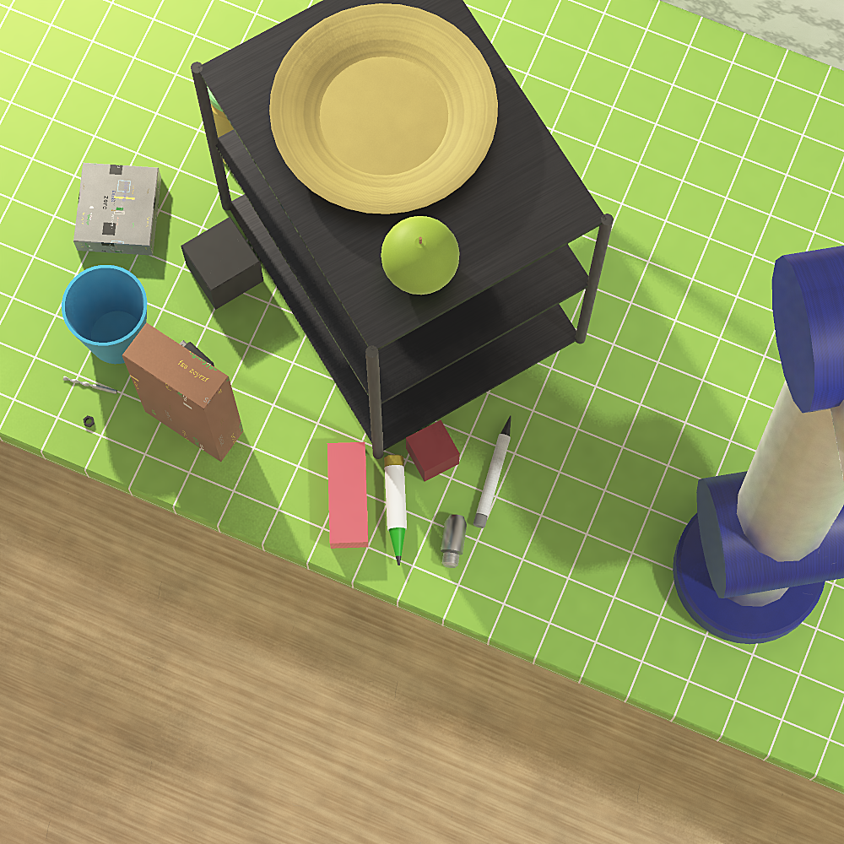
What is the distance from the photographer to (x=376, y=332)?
183.2 centimetres

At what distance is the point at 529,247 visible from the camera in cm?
185.3

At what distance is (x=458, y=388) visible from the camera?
214.6 centimetres

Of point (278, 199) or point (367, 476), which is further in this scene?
point (367, 476)

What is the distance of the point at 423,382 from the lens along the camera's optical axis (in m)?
2.15

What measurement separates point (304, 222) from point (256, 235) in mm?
338

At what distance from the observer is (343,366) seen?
2152mm

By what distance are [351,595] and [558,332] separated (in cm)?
69.6

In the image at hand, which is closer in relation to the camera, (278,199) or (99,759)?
(278,199)

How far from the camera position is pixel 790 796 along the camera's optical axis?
8.800ft

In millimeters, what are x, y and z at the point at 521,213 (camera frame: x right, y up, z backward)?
(83, 174, -1861)

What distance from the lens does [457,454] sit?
2.10m

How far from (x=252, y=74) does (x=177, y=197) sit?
33.4 centimetres

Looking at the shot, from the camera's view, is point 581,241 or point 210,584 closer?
point 581,241

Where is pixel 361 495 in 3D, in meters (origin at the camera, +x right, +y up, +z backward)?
(-0.057, -0.069, -2.099)

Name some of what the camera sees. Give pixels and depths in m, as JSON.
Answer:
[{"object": "plate", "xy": [383, 108], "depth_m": 1.883}, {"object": "marker", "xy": [493, 476], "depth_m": 2.116}]

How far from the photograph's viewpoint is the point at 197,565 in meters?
2.76

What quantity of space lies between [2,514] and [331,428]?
780mm
